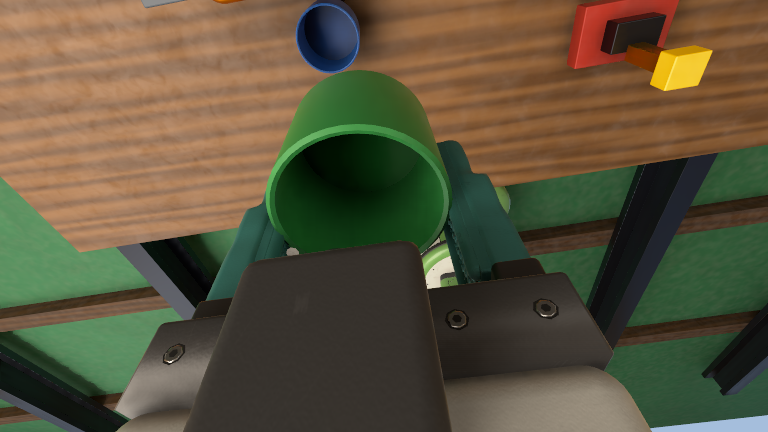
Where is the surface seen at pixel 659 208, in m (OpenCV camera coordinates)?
(1.243, -0.034, 1.494)

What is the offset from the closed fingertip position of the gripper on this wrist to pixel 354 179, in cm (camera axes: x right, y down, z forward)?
(-0.8, -0.1, 0.7)

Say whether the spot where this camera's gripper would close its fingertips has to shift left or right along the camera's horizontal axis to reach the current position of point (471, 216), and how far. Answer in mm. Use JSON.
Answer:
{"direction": "right", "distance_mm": 35}

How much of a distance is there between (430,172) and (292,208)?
57mm

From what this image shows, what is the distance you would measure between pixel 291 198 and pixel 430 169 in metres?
0.057

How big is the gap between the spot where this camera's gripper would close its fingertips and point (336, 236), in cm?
3.4

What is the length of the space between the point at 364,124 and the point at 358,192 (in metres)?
0.078

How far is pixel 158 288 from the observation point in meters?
1.619

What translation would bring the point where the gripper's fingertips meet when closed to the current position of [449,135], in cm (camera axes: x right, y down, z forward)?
(13.5, -14.0, 49.1)

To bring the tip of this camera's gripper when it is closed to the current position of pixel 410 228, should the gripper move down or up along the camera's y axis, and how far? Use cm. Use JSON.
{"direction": "down", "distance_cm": 2.3}

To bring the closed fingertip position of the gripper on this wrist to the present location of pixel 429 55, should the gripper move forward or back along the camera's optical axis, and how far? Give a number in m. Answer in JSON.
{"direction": "forward", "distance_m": 0.399}

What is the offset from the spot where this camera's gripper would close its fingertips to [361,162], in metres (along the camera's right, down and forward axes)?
(-0.004, -0.008, 0.001)

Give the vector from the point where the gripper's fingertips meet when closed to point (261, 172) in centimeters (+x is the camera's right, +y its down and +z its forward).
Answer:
(-24.4, -7.2, 52.2)

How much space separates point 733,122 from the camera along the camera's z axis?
26.06 inches

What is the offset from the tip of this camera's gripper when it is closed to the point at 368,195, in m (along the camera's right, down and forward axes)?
(-0.001, 0.007, 0.009)

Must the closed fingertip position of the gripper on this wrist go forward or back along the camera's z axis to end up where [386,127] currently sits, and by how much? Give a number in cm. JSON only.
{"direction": "back", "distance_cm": 6.4}

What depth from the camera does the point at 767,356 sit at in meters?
2.400

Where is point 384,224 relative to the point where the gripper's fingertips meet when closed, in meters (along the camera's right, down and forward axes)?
(0.007, 0.021, -0.010)

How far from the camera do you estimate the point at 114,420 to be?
2861 millimetres

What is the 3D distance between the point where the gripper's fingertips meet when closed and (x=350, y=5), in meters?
0.465
